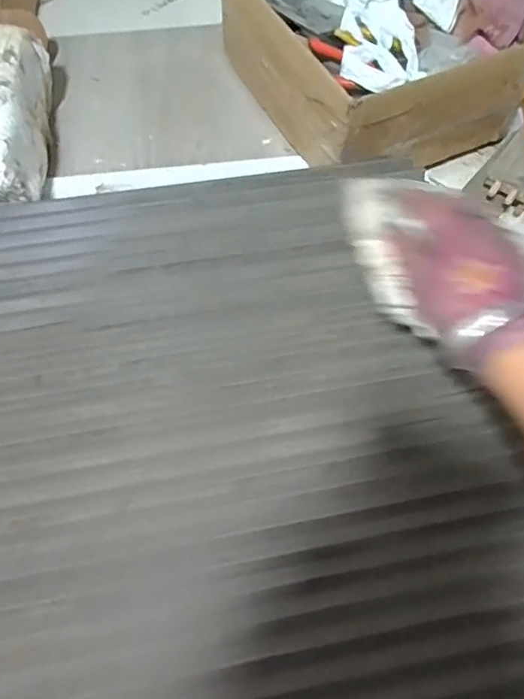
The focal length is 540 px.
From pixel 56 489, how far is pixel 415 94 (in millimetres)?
482

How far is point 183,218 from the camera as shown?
523mm

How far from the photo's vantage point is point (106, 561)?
0.369 metres

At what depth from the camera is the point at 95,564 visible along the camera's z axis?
367mm

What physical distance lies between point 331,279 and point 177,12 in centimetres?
58.0

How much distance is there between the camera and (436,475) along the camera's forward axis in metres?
0.396

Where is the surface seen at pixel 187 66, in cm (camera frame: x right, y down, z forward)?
(-10.0, -38.0, 72.4)

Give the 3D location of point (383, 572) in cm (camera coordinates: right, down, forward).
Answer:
(8.2, 15.2, 36.5)

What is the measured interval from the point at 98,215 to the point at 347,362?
28.4cm

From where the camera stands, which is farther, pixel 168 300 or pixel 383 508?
pixel 168 300

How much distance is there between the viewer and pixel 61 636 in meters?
0.346

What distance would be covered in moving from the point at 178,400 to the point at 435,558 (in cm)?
22.1

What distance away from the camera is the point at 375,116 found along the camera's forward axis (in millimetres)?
521

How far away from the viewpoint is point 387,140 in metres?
0.556

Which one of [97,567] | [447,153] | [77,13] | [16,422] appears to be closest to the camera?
[97,567]

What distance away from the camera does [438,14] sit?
1.992 ft

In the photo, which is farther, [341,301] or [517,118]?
[517,118]

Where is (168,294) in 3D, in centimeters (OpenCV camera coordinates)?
(-8.3, -4.9, 47.9)

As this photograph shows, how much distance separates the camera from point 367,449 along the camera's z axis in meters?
0.409

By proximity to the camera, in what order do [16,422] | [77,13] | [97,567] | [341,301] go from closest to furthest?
1. [97,567]
2. [16,422]
3. [341,301]
4. [77,13]

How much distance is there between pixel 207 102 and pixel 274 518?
53.0 centimetres

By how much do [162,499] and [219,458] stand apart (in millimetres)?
51

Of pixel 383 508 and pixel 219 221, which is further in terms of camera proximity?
pixel 219 221
